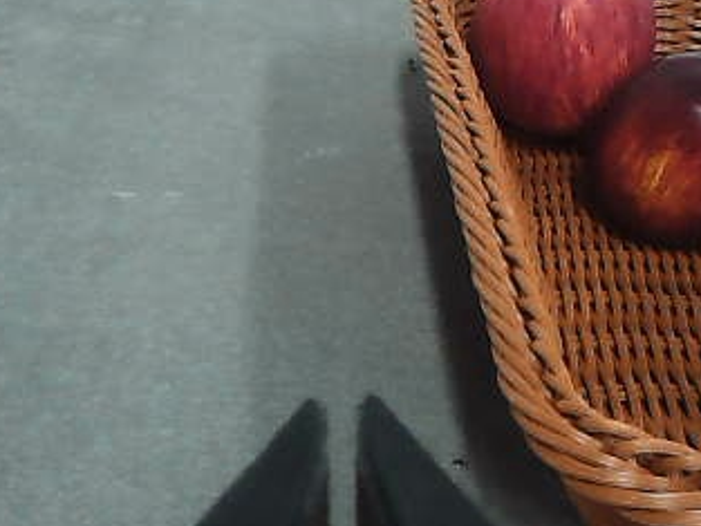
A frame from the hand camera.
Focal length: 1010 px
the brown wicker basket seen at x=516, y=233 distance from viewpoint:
26 centimetres
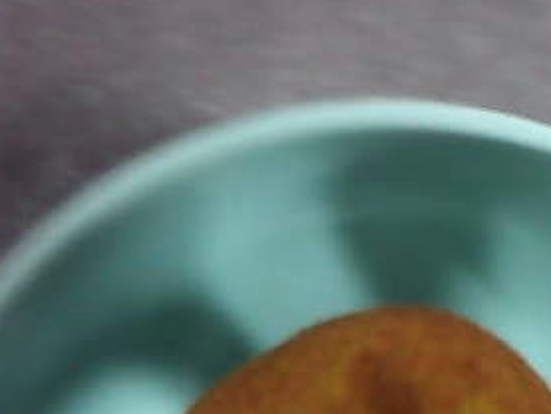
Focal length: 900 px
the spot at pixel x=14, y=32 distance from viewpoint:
16 centimetres
